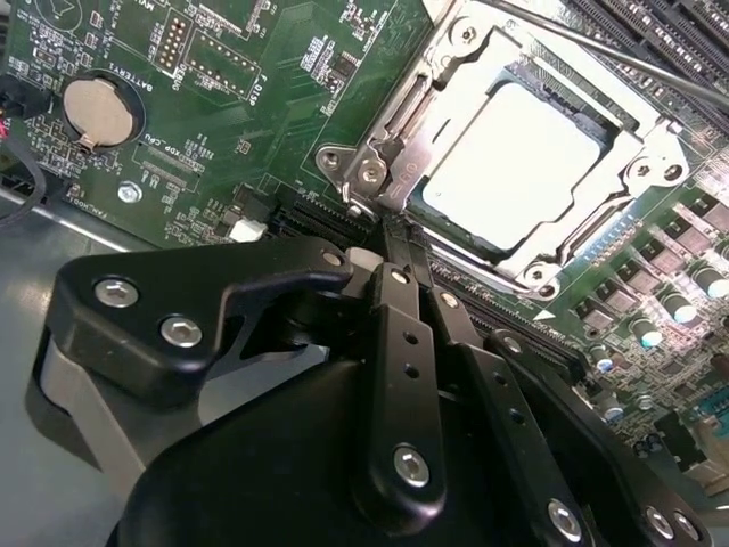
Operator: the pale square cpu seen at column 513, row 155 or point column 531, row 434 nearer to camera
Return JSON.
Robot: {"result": "point column 531, row 434"}
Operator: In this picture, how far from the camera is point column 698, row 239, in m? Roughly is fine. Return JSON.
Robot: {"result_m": 0.15}
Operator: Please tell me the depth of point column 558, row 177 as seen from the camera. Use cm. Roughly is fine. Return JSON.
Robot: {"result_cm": 14}
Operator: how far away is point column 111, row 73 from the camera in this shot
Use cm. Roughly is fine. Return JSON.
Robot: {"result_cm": 13}
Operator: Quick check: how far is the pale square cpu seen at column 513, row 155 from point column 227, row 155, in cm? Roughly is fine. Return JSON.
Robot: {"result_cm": 9}
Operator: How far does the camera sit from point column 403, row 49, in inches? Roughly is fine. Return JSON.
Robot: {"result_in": 5}
